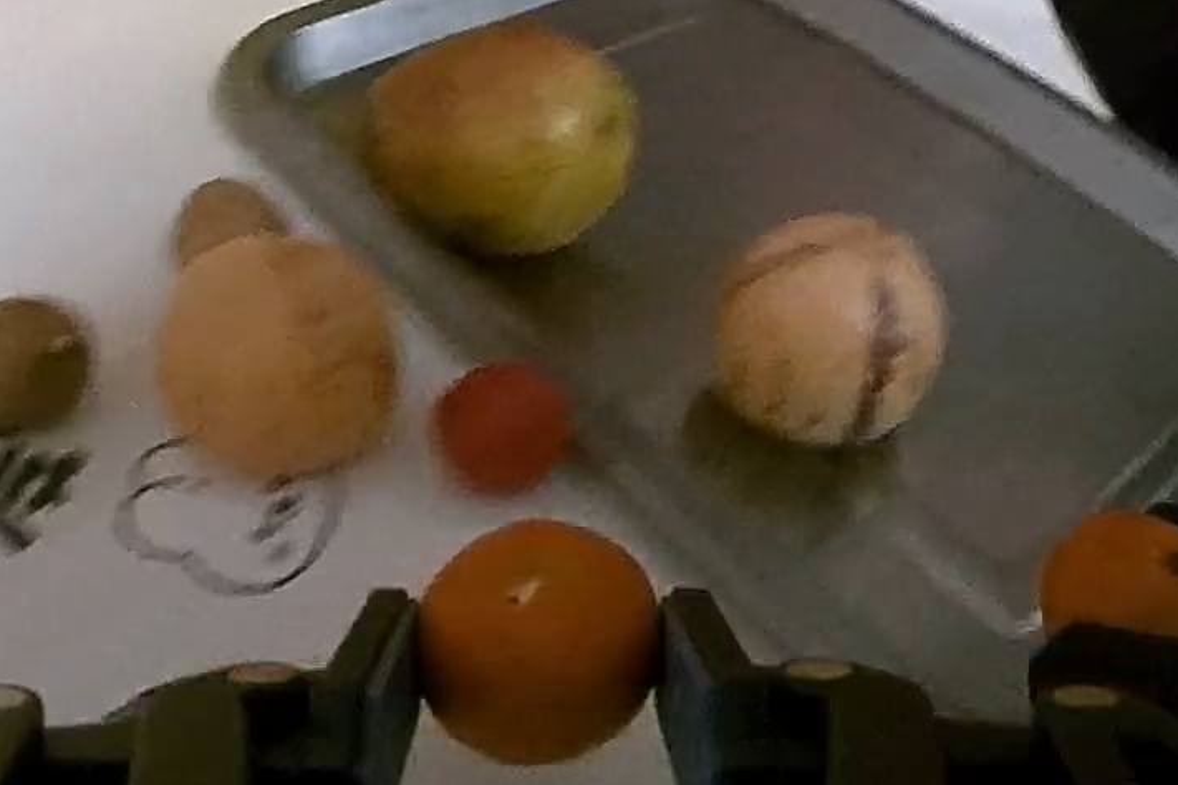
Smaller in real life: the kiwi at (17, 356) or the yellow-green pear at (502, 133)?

kiwi

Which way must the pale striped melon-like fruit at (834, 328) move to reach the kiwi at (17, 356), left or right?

left

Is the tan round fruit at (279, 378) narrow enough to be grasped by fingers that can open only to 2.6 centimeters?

No.

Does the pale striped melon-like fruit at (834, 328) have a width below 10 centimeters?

Yes.

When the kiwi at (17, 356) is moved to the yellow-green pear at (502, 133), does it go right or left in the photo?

right

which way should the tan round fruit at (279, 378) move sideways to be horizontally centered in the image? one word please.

right

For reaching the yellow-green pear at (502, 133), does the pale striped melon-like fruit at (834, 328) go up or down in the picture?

up

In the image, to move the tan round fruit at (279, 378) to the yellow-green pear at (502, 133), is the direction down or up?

up

